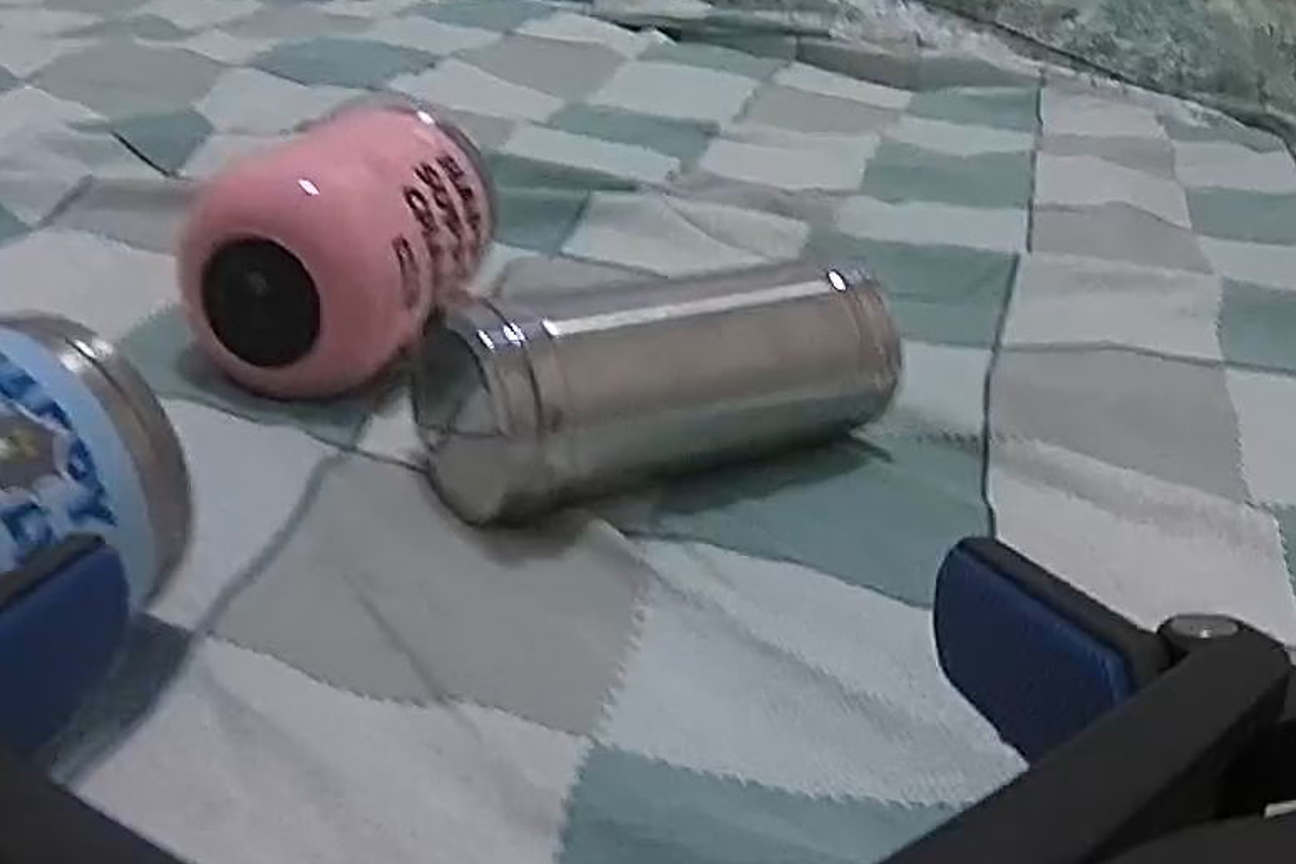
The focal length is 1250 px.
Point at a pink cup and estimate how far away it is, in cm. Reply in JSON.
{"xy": [325, 248], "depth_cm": 38.1}
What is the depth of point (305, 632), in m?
0.285
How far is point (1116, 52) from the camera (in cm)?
96.5
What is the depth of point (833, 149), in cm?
74.6
